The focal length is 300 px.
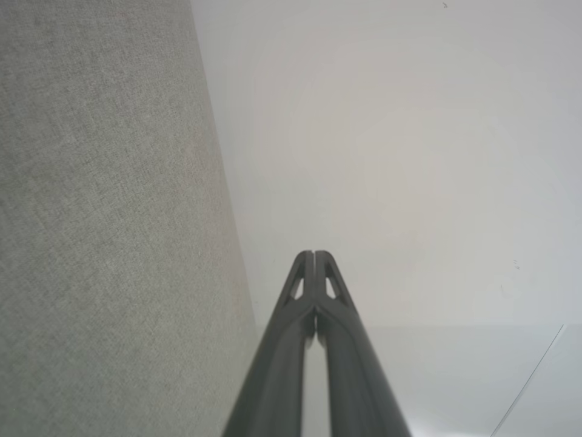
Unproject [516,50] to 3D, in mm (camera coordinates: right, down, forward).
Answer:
(297, -221, 350)

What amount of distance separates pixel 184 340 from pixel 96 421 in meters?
0.104

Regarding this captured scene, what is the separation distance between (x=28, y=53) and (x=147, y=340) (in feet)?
0.636

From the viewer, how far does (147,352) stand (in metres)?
0.234

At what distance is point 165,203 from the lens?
10.18 inches

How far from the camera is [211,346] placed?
0.356 meters

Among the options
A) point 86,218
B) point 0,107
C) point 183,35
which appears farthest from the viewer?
point 183,35

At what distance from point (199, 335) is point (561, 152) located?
0.535 metres

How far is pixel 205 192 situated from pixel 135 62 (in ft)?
0.498

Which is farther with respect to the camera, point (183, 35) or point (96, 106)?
point (183, 35)

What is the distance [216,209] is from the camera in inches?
15.18

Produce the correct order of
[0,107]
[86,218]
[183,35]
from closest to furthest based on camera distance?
1. [0,107]
2. [86,218]
3. [183,35]

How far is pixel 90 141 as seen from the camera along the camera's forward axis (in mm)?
182

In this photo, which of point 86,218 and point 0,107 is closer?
point 0,107

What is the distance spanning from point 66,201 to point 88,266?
0.039 metres

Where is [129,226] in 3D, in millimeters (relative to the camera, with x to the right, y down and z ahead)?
(-110, 5, 212)

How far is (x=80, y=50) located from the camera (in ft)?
0.571

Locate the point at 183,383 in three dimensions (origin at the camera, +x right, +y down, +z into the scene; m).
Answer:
(-0.100, 0.155, 0.290)

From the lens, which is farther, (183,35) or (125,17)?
(183,35)

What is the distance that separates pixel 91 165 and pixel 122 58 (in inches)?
3.32

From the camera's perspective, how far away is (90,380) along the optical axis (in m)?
0.183

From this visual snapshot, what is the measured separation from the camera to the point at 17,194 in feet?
0.462

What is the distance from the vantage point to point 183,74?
303 millimetres
